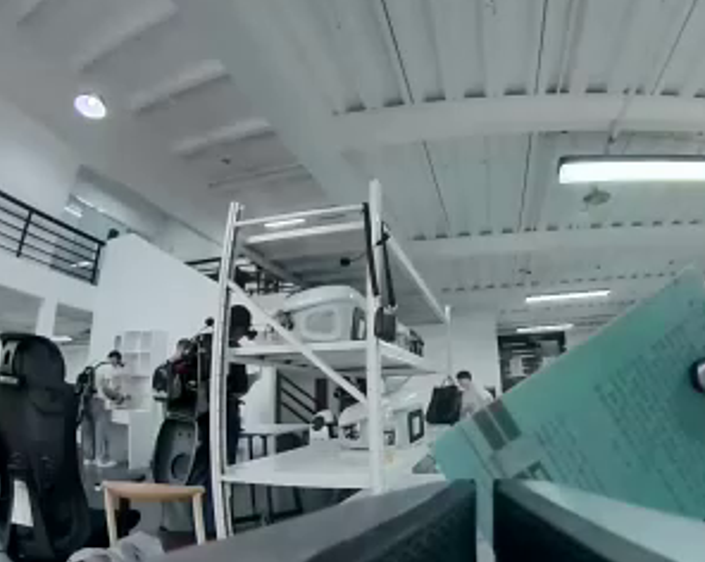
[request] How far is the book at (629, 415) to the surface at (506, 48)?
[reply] 199 cm
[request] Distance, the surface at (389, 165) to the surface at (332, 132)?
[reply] 63 cm
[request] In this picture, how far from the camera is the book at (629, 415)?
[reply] 20 cm
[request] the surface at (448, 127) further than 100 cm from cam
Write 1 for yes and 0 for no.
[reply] 1
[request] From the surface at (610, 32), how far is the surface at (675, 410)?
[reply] 203 cm
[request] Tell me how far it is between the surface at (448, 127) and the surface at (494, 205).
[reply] 135 cm
